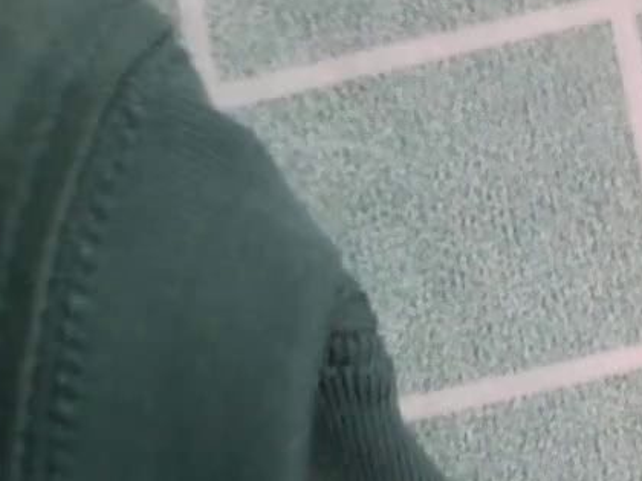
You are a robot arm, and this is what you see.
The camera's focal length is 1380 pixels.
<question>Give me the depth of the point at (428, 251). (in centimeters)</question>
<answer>around 16.1 centimeters</answer>
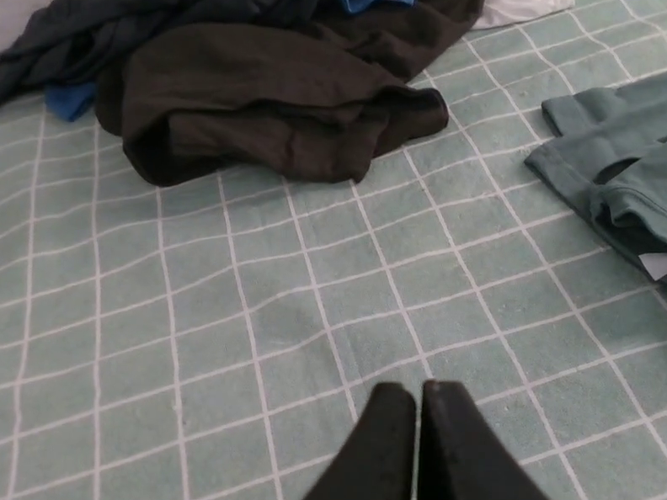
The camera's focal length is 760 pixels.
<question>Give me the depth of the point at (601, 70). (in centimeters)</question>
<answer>around 59.6 centimeters</answer>
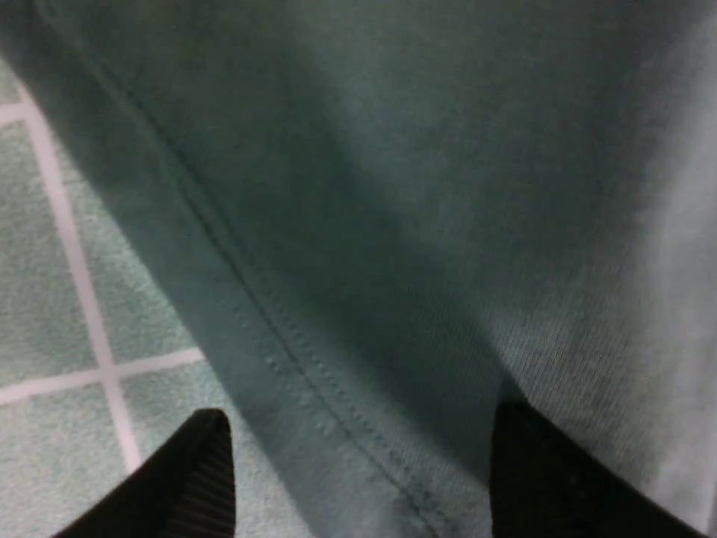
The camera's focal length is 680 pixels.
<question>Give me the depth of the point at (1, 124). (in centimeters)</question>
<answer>around 11.2 centimeters</answer>
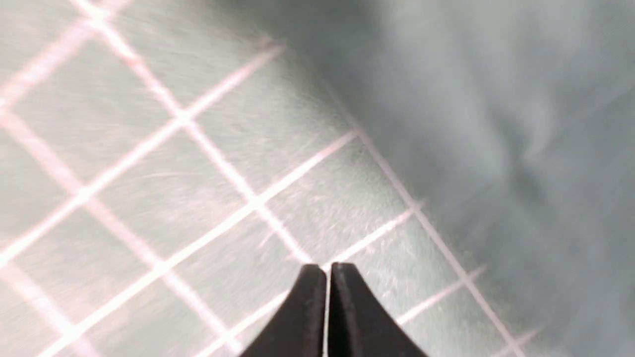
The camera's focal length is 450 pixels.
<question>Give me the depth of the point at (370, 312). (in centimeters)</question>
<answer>around 8.8 centimeters</answer>
